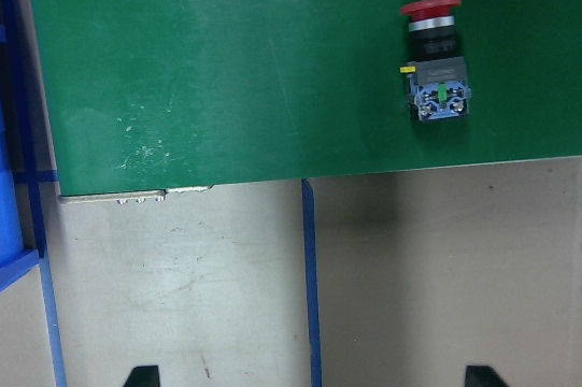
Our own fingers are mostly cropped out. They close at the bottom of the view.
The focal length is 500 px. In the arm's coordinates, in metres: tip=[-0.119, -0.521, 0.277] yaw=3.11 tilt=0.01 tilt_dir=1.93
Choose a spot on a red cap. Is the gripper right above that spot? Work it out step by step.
Red cap: at (437, 6)
Going straight down, the gripper lands at: (293, 222)
Gap right in the picture ≈ 0.097 m
Gap up in the picture ≈ 0.159 m
Picture right, in the arm's axes = (cos(yaw), sin(yaw)) = (cos(3.11), sin(3.11)) = (-1.000, 0.032)
Picture up, in the arm's axes = (-sin(yaw), cos(yaw)) = (-0.032, -1.000)
Move = gap right * picture right + gap up * picture up = 0.097 * (-1.000, 0.032) + 0.159 * (-0.032, -1.000) = (-0.102, -0.156) m
Target = tip + move = (-0.119, -0.521) + (-0.102, -0.156) = (-0.221, -0.677) m
Length of the move = sqrt((-0.102)^2 + (-0.156)^2) = 0.186 m
Lined up (within 0.02 m)? 0.186 >= 0.02, so no
